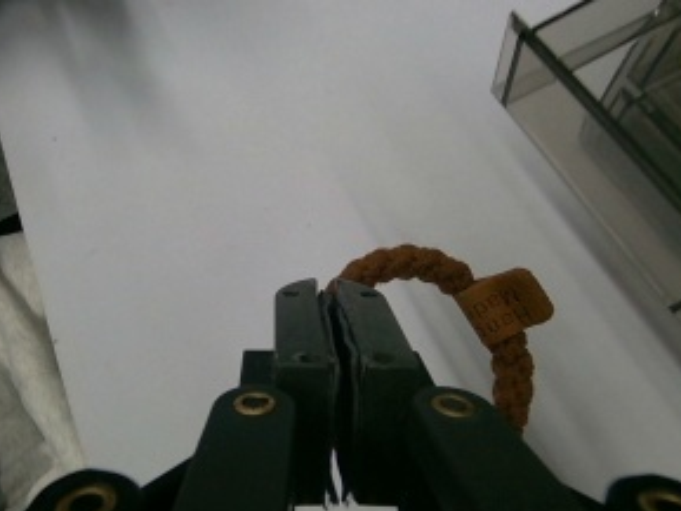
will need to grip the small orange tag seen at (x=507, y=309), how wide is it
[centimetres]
It measures about 1.4 cm.

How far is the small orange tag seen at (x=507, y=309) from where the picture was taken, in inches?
Roughly 3.6 in.

